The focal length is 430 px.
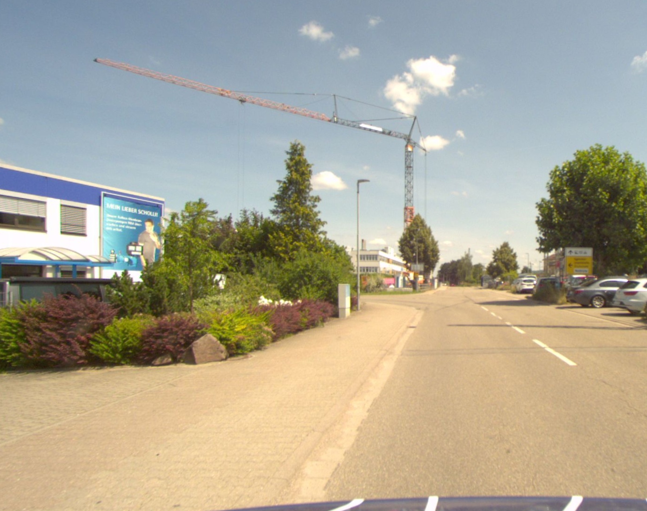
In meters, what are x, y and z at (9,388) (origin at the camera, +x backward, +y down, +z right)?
(-8.66, 2.30, -5.06)

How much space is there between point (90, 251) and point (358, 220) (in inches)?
485

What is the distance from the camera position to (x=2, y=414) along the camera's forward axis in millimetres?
6823

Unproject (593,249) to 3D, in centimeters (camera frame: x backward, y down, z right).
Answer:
(-2012, -41, 1440)

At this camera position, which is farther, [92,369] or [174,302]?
[174,302]

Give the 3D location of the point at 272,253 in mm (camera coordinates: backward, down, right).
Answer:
(-24147, -58, -2364)

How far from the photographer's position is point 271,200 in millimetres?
24325

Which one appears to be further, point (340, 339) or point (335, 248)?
point (335, 248)

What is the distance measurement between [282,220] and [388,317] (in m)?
8.33

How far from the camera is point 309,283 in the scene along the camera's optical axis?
1848cm

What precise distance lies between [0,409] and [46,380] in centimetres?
200

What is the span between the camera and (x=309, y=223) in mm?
24086

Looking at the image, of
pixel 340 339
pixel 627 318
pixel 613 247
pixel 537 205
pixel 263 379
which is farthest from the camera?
pixel 537 205

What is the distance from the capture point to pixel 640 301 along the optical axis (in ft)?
41.9

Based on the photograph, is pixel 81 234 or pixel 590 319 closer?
pixel 590 319

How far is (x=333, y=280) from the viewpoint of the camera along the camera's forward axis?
18.2 meters

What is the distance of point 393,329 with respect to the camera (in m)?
13.6

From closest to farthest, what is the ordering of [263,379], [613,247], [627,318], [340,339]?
[263,379] → [340,339] → [627,318] → [613,247]

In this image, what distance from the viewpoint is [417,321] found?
53.7 feet

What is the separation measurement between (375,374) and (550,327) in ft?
27.0

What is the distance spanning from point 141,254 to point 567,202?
22.8m

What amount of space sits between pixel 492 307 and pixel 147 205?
19158mm

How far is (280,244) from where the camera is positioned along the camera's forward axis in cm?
2300
